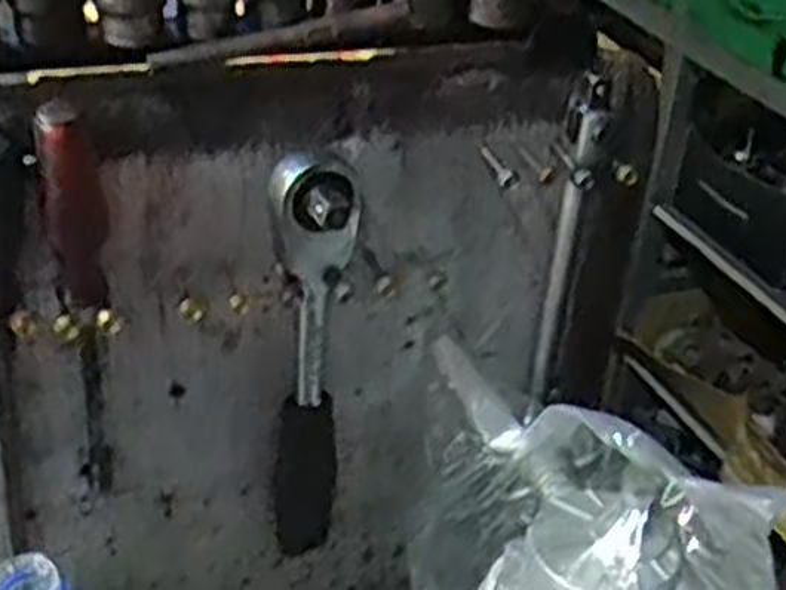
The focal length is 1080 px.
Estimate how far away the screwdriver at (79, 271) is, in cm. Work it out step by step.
Opposite edges: (59, 98), (110, 488)
Actual size parallel to the image plane: about 17.4 cm
Apparent size = sqrt((110 - 59)^2 + (488 - 98)^2) = 393 px
Distance from the camera = focal length * actual size / apparent size = 1080 * 17.4 / 393 = 47.8 cm
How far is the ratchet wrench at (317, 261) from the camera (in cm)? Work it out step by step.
Opposite edges: (314, 151), (314, 546)
Actual size parallel to the image plane: about 20.0 cm
Apparent size = 546 - 151 = 395 px
Distance from the camera = focal length * actual size / apparent size = 1080 * 20.0 / 395 = 54.7 cm
